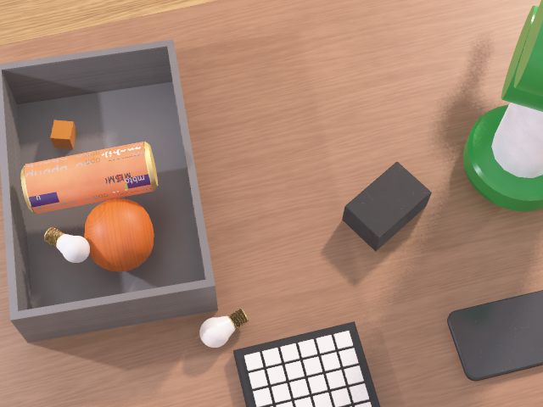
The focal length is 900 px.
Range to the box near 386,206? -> around 96.8 cm
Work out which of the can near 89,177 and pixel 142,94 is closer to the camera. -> the can near 89,177
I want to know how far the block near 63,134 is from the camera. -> around 101.3 cm
